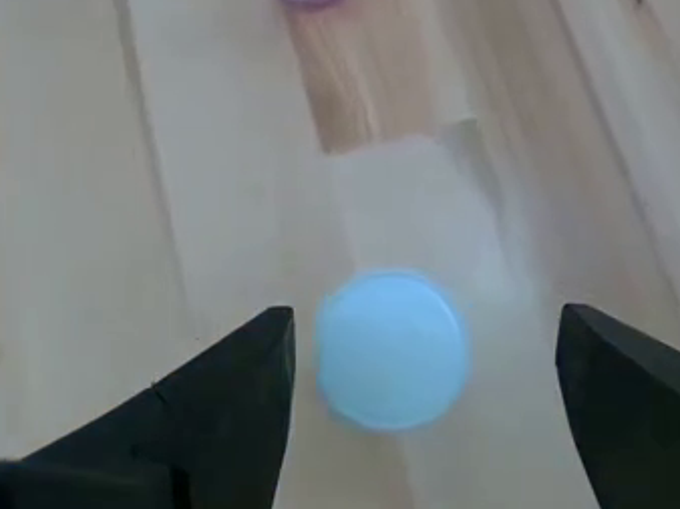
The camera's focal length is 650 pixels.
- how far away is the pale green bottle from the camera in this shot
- 10.1 cm
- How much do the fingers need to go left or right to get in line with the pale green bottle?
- 0.7 cm left
